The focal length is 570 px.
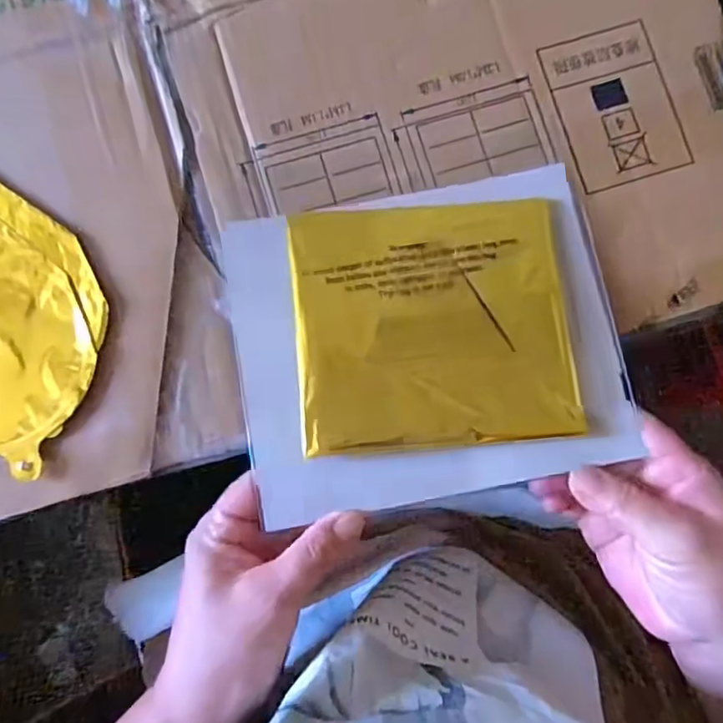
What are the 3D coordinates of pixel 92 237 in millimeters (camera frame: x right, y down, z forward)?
(-148, -68, 312)

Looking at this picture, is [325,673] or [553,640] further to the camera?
[553,640]

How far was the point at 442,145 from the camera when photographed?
32.3 cm

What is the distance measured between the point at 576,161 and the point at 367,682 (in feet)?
0.941

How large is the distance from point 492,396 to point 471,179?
0.408ft

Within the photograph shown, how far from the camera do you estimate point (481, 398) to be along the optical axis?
0.951 feet

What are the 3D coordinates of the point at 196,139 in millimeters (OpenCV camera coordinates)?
(-94, -126, 322)

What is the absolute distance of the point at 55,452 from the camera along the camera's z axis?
0.297 metres

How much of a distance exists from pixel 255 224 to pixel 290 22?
123 mm

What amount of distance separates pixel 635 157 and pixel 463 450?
0.194 metres

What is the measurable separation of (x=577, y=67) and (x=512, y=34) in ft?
0.139

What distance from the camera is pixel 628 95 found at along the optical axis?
0.326m

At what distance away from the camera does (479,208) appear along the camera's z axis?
30.8cm

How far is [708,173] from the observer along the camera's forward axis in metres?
0.323

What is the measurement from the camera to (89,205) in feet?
1.032

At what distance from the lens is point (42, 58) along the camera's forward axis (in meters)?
0.327

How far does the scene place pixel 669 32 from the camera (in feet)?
1.083

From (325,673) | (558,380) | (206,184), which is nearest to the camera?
(325,673)

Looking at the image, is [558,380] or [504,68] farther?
[504,68]

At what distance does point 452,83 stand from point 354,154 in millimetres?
70

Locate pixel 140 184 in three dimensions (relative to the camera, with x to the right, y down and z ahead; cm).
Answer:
(-12.4, -9.9, 31.8)

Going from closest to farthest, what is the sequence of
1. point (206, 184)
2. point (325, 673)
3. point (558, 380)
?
point (325, 673), point (558, 380), point (206, 184)
